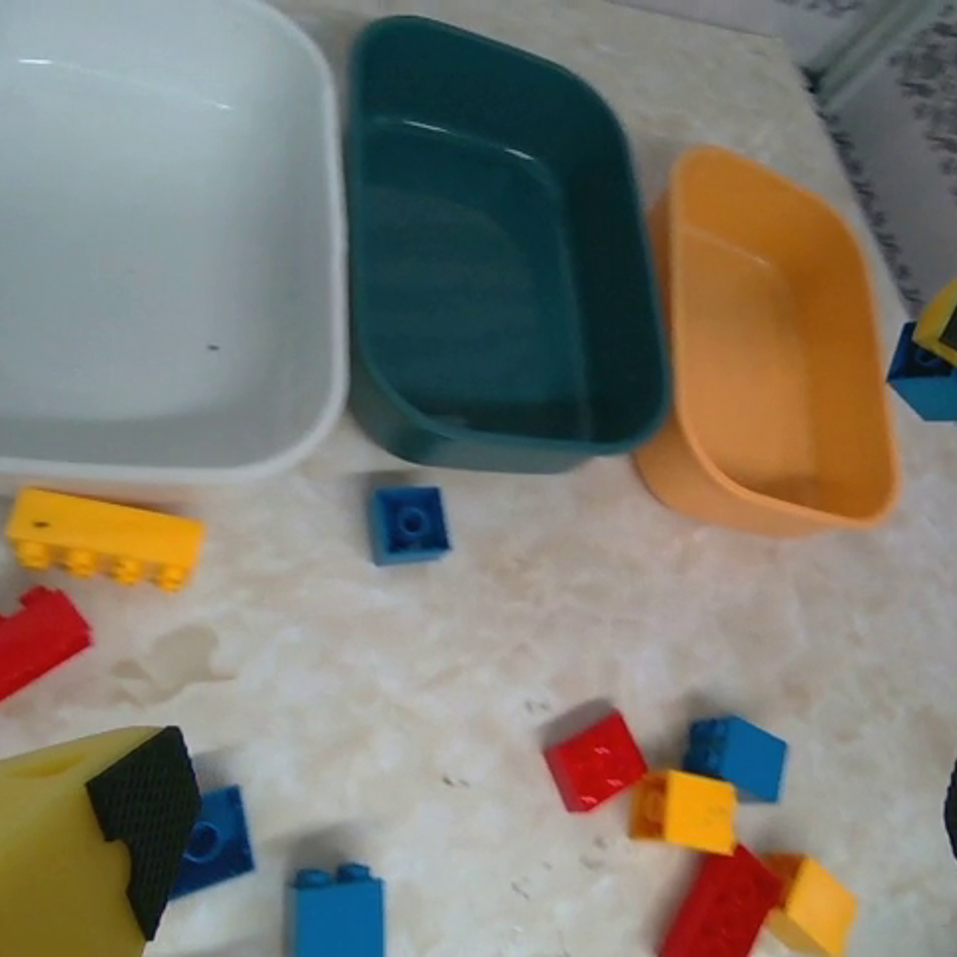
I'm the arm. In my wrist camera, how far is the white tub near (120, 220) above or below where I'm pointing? 2.4 cm up
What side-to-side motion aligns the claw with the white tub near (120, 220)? 21.1 cm to the left
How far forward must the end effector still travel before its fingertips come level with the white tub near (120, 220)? approximately 30.9 cm
